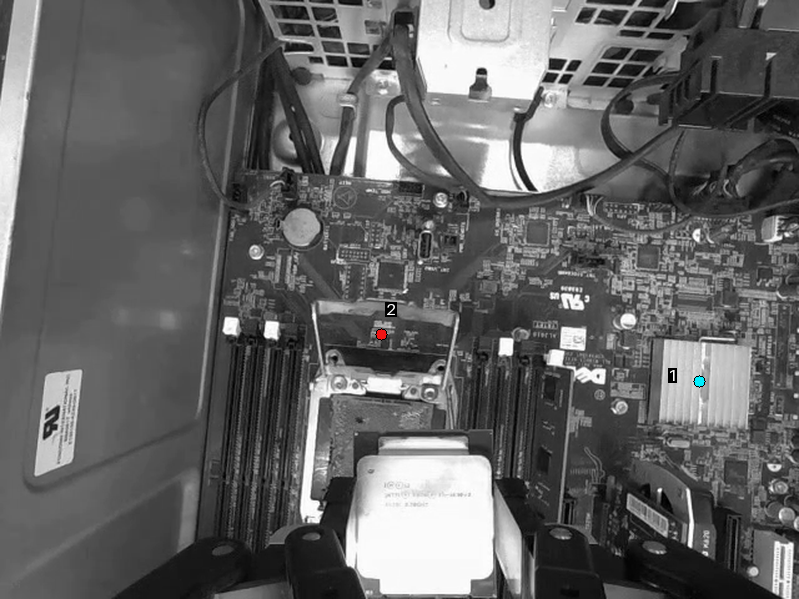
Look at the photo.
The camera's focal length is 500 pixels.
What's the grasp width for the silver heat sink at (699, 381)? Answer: 46 mm
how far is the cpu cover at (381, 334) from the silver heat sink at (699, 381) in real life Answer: 159 mm
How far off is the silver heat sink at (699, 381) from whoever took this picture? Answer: 241 mm
